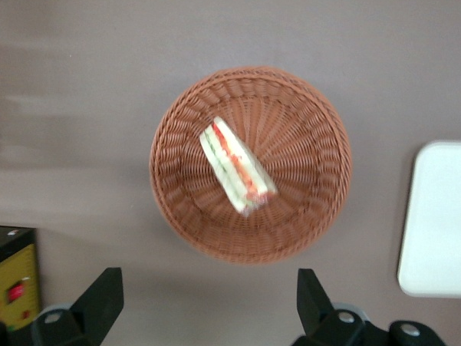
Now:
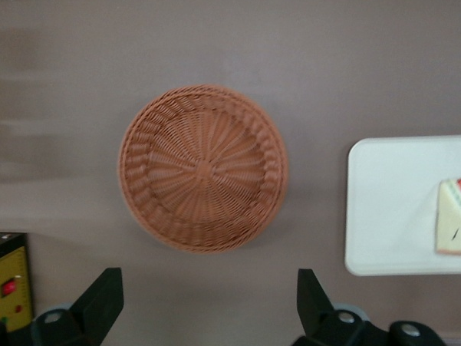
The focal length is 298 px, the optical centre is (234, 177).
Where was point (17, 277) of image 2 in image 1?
[25, 279]
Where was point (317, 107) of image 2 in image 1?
[386, 101]
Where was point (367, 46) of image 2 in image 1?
[454, 30]
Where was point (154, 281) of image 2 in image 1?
[180, 289]
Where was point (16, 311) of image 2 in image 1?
[23, 317]
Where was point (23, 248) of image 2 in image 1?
[32, 247]
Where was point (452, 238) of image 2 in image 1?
out of view
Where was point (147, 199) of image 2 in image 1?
[180, 198]
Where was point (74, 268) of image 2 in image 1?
[88, 270]
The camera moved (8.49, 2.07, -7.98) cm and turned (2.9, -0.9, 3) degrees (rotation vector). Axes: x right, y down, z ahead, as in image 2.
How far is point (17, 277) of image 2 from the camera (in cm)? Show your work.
Same point in image 1: (25, 279)
Lens distortion: small
Without the rotation = (25, 279) rotated by (-2.9, 0.9, -3) degrees = (34, 306)
Shift in y = 306 - 277 = 29 px
Pixels from centre = 306 - 177 = 129 px
Depth = (focal length * move down - pixels from centre * move ahead) / shift = (298 * 2.07 - 129 * (-7.98)) / 29 = (616.86 - (-1029.42)) / 29 = 1646.28 / 29 = 56.8 cm
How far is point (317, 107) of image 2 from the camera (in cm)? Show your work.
Same point in image 1: (386, 101)
Lens distortion: small
Without the rotation = (386, 101) rotated by (-2.9, 0.9, -3) degrees = (386, 108)
Shift in x = 386 - 317 = 69 px
Pixels from centre = 386 - 234 = 152 px
Depth = (focal length * move right - pixels from centre * move ahead) / shift = (298 * 8.49 - 152 * (-7.98)) / 69 = (2530.02 - (-1212.96)) / 69 = 3742.98 / 69 = 54.2 cm
